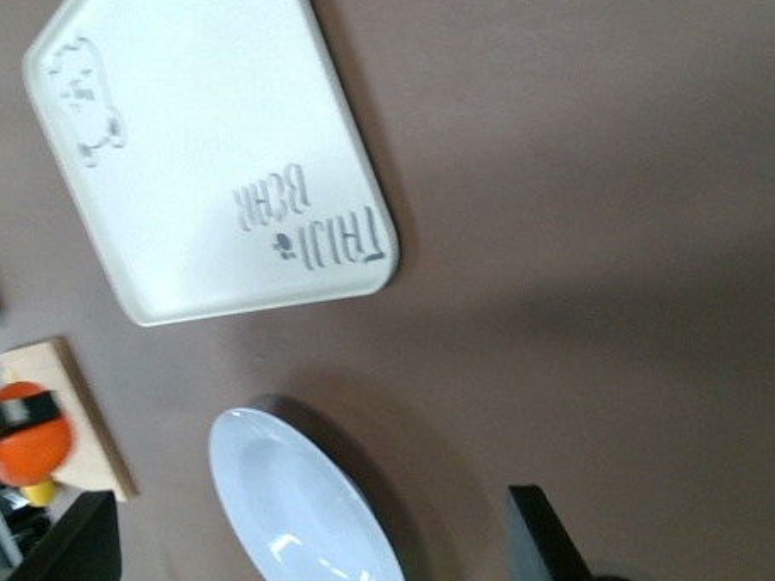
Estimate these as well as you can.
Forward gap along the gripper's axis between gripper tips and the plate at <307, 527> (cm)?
36.3cm
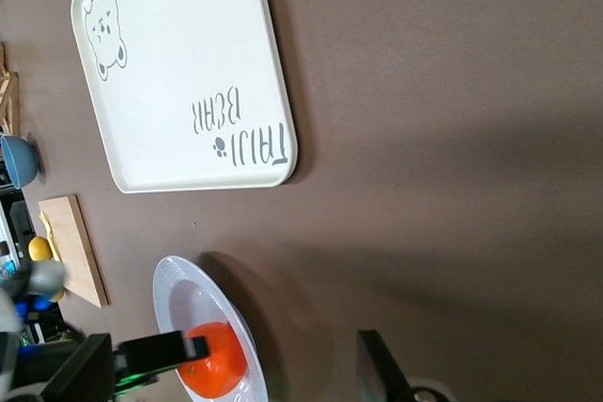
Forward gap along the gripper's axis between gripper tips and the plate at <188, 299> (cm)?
32.9cm
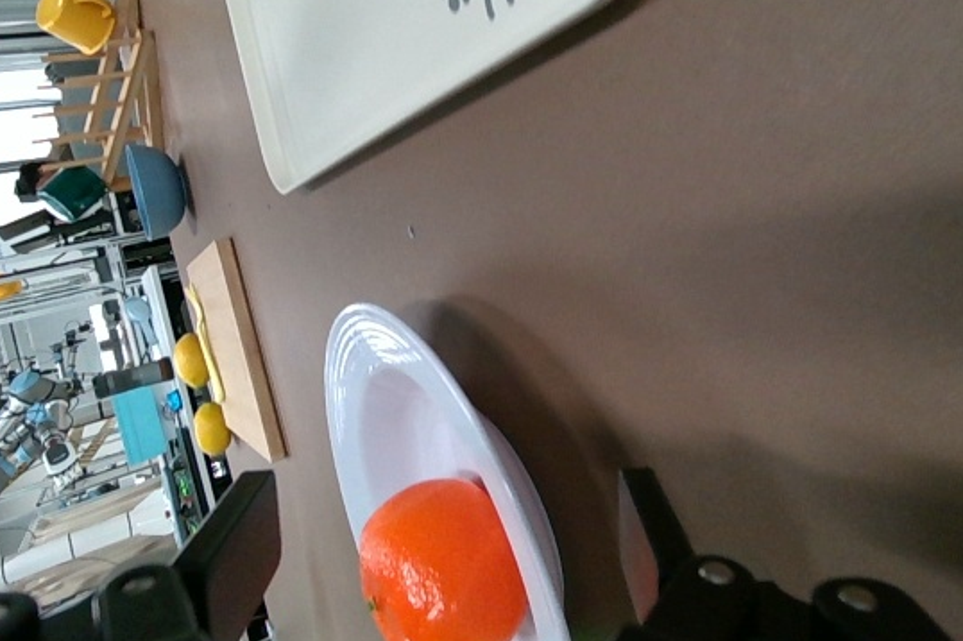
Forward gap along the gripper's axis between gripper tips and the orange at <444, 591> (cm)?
8.3cm
